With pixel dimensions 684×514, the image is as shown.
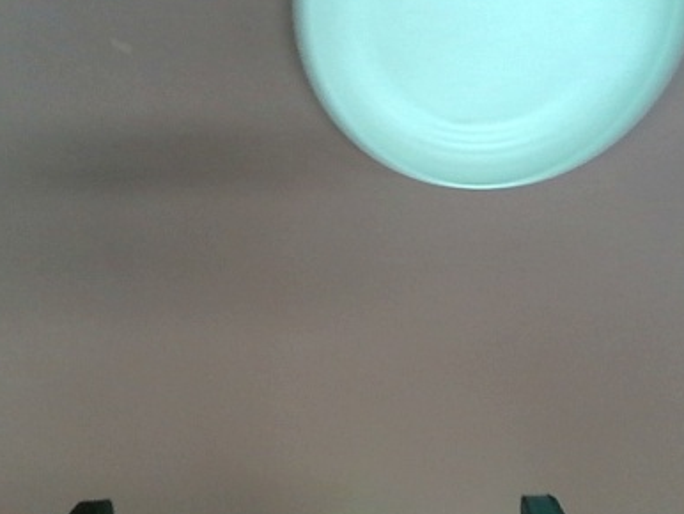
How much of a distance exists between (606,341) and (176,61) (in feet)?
1.22

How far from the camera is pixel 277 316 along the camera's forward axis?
52.7 cm

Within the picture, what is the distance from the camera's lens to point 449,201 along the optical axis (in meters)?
0.47

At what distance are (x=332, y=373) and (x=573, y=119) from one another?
0.869 feet

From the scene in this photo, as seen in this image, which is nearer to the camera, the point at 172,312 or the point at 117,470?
the point at 172,312

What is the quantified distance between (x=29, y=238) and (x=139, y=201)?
92 millimetres

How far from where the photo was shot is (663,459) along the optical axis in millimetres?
575

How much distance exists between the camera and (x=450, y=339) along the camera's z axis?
1.734 feet

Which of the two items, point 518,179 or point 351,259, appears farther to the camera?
point 351,259

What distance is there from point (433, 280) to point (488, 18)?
0.616 ft

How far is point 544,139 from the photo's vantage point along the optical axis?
17.37 inches

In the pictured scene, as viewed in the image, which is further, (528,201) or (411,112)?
(528,201)

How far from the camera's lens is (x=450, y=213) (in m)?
0.48

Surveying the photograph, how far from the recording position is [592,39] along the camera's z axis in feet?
1.37

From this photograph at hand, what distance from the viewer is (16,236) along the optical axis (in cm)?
50.7

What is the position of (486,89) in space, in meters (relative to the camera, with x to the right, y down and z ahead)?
(0.092, -0.107, 0.435)

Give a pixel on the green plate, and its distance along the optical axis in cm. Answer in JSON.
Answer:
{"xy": [497, 0], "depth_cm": 41.0}

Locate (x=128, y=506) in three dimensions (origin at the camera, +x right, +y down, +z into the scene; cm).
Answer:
(-19.5, 22.8, 63.0)
